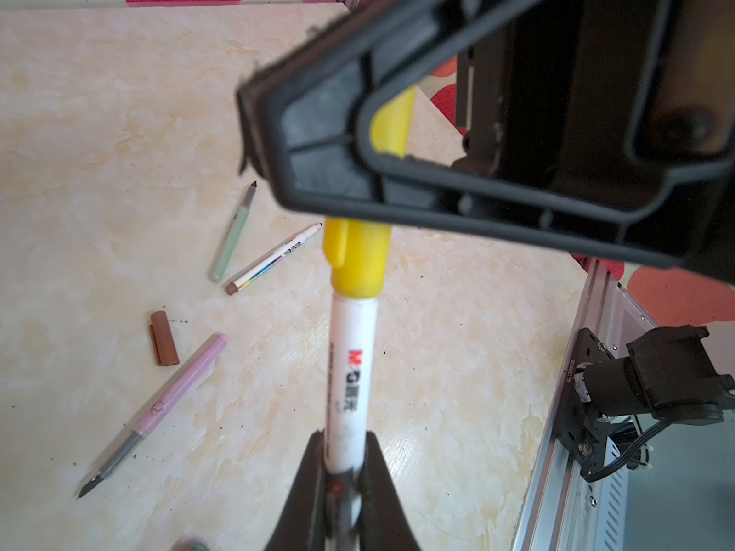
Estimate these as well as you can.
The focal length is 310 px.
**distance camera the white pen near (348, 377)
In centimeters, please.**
7.0

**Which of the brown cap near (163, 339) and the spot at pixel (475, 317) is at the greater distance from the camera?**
spot at pixel (475, 317)

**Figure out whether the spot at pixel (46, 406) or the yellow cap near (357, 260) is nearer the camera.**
yellow cap near (357, 260)

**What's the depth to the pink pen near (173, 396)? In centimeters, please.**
21.7

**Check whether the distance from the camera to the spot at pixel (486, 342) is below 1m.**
yes

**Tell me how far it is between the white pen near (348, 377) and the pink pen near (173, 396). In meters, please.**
0.211

